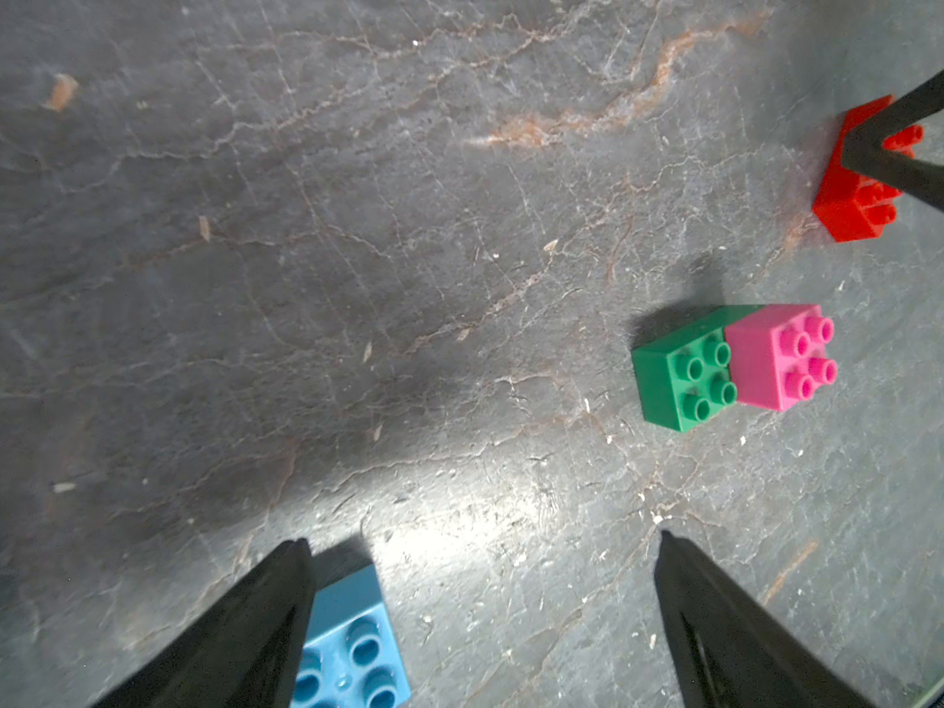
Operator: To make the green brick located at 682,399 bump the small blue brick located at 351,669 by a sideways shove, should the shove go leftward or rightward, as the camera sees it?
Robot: Leftward
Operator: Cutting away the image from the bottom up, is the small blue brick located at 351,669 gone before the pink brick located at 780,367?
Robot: Yes
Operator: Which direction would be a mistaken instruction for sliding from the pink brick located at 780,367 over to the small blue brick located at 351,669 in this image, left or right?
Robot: Right
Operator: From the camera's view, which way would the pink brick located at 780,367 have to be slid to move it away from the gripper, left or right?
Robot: Right
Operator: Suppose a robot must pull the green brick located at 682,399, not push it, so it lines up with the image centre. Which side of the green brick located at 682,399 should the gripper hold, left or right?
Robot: Left
